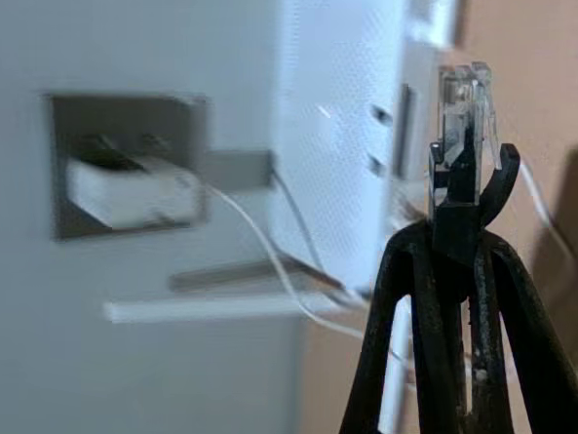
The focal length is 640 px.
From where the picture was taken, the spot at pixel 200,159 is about 0.471 meters away.
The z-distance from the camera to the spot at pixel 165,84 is 0.442 meters.
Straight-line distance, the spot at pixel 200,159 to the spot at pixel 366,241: 0.132 meters.
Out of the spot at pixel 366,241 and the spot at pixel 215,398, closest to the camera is the spot at pixel 366,241.
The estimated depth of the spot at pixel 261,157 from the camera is 0.503 meters.
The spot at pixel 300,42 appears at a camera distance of 0.456 meters.
